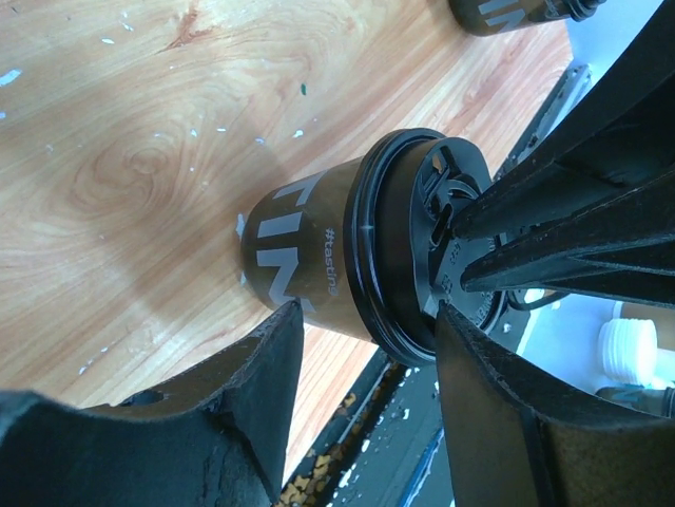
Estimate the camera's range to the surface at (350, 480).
27.3 centimeters
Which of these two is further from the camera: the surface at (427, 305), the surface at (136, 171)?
The surface at (136, 171)
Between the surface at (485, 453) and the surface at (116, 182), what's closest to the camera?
The surface at (485, 453)
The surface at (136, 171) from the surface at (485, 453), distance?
16.8 centimeters
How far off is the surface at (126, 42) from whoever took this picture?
18.8 centimeters
